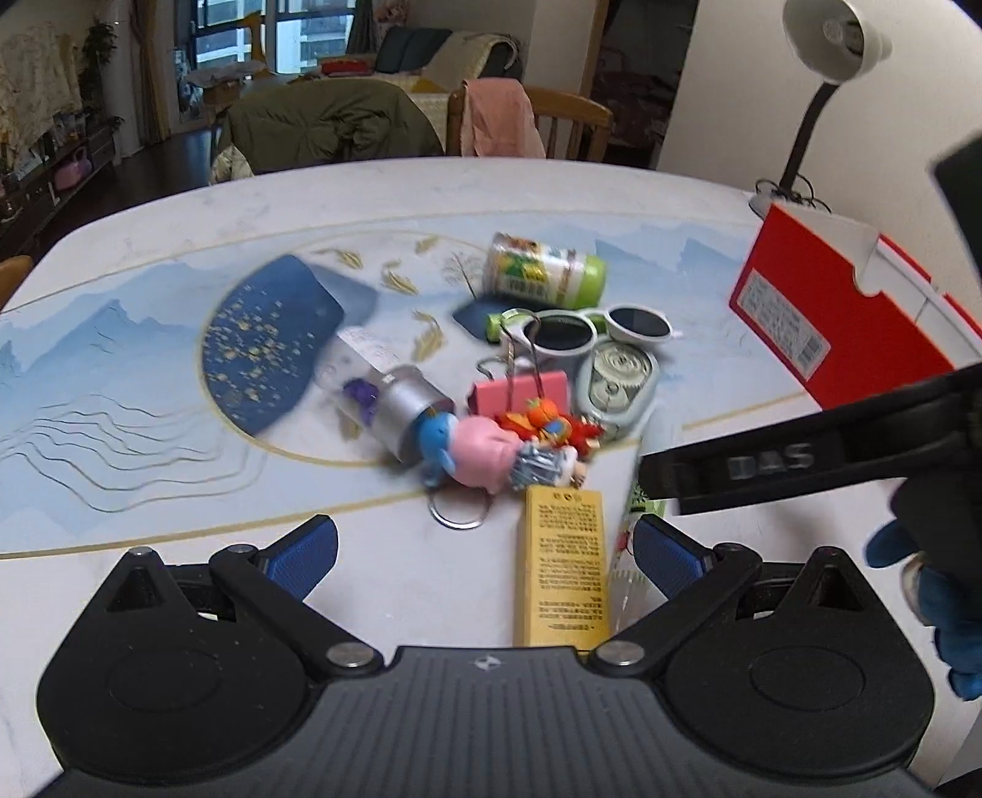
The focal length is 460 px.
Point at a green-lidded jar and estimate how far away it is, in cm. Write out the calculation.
Position in the image: (523, 270)
Edges: (487, 262), (604, 285)
Span in pixels = sqrt((604 - 487)**2 + (285 - 262)**2) = 119 px
Real span ~ 8.0 cm
Depth = focal length * real span / span in pixels = 460 * 8.0 / 119 = 30.9 cm
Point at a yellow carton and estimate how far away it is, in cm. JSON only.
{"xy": [560, 605], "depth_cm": 15.3}
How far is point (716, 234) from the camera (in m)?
0.490
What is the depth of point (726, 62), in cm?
77.5
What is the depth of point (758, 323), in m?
0.341
